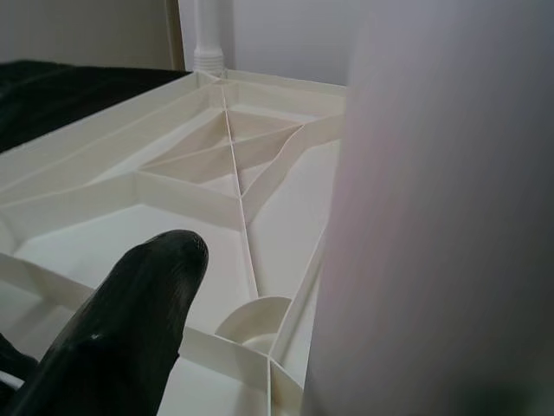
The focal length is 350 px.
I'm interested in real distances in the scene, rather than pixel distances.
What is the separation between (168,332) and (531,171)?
0.265ft

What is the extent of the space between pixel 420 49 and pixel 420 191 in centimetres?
2.4

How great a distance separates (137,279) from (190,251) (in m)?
0.014

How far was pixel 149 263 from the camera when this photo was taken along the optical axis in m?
0.072

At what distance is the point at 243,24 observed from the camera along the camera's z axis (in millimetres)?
516

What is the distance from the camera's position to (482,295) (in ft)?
0.176

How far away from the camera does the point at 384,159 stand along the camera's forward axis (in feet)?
0.239

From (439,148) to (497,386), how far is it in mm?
42

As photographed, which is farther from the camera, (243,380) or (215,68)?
(215,68)

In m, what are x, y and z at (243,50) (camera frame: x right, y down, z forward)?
(-0.051, -0.230, 0.527)

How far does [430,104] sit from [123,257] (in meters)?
0.083

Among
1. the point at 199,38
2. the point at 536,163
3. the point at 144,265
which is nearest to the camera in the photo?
the point at 536,163

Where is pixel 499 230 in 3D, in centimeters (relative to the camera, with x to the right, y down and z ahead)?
(3.3, 0.4, 5.2)

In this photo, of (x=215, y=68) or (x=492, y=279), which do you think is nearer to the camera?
(x=492, y=279)

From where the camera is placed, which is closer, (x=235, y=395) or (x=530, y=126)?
(x=530, y=126)

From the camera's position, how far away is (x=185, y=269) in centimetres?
7.8

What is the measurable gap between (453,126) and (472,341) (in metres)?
0.037

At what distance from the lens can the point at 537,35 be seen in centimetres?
4.7

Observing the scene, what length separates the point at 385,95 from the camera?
72mm

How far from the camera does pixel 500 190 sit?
0.172 ft

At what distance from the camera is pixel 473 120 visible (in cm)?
6.1

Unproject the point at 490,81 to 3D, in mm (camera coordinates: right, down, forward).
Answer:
(35, -20, 57)

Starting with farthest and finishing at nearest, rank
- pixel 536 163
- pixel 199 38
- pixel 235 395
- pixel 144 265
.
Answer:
pixel 199 38
pixel 235 395
pixel 144 265
pixel 536 163
